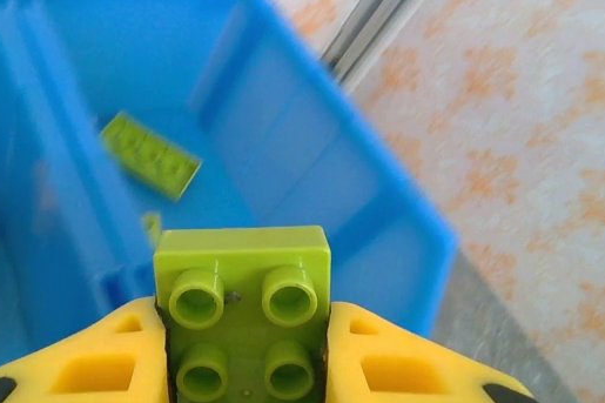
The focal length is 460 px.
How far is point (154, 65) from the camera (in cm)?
29.9
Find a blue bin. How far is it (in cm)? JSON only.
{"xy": [7, 54], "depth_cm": 17.1}
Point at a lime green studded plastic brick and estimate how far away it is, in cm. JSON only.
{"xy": [242, 300], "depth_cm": 8.3}
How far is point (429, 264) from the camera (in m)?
0.217
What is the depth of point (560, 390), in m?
0.340
